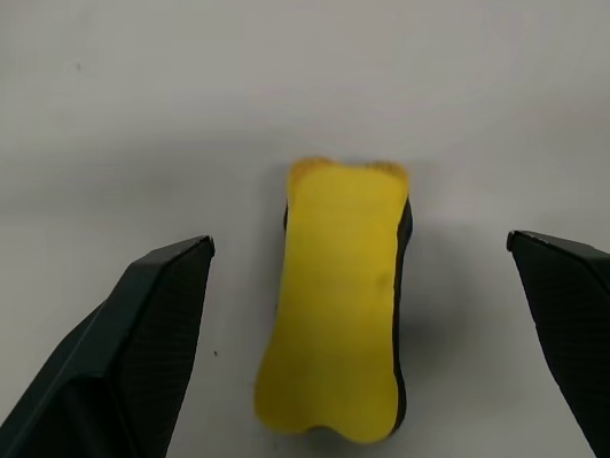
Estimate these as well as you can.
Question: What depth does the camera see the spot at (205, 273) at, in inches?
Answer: 4 inches

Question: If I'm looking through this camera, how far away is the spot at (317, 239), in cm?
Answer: 12 centimetres

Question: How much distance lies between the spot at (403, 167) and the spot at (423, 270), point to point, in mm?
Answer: 31 millimetres

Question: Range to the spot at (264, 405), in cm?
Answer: 11 centimetres

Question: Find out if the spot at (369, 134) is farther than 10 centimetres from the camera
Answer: yep

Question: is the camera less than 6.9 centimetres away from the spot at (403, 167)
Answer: nope

